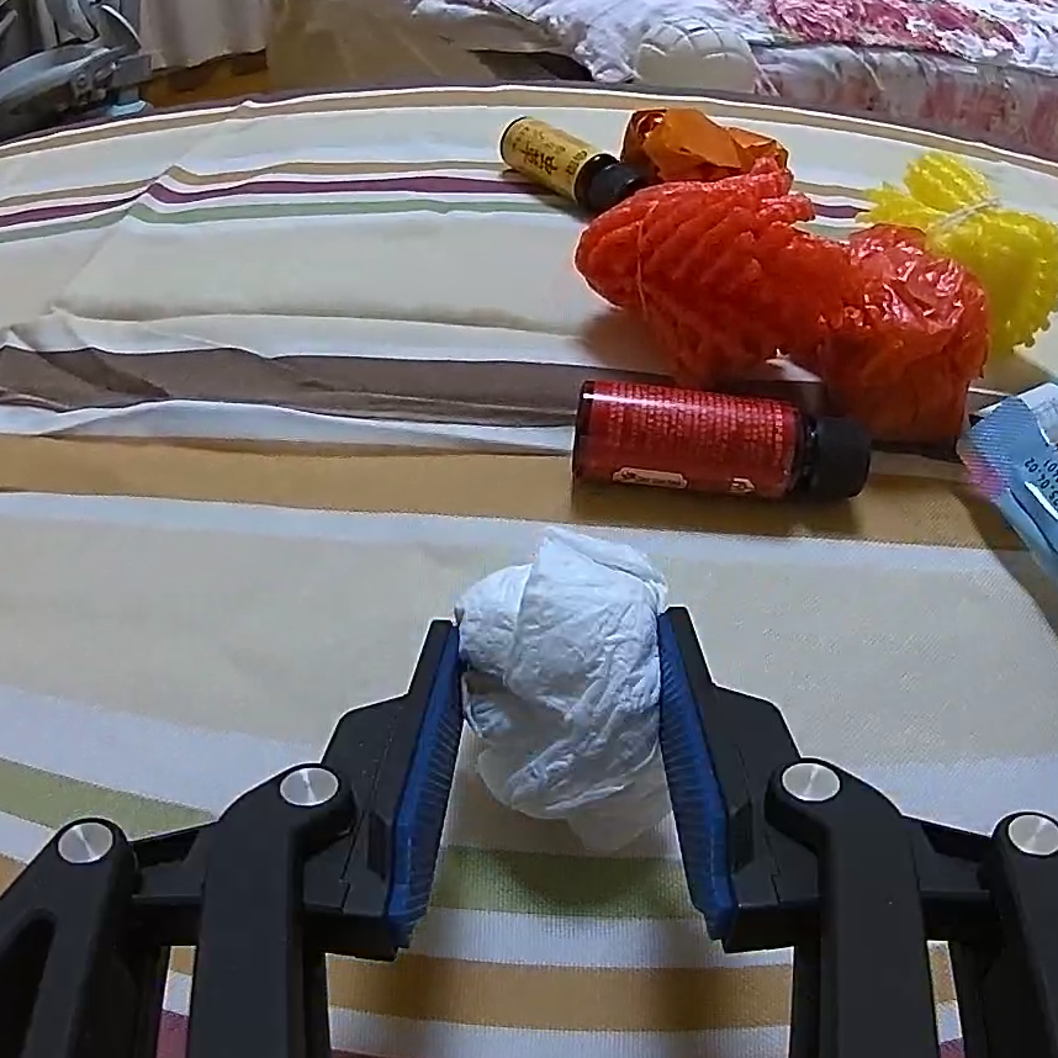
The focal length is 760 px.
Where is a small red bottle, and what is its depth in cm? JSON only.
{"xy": [659, 435], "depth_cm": 17.0}
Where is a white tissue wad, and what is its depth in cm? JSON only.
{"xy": [562, 675], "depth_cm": 10.7}
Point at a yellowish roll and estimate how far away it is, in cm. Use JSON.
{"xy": [1015, 252], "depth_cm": 20.0}
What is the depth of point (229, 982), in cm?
4.8
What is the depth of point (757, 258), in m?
0.169
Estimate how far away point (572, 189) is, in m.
0.275
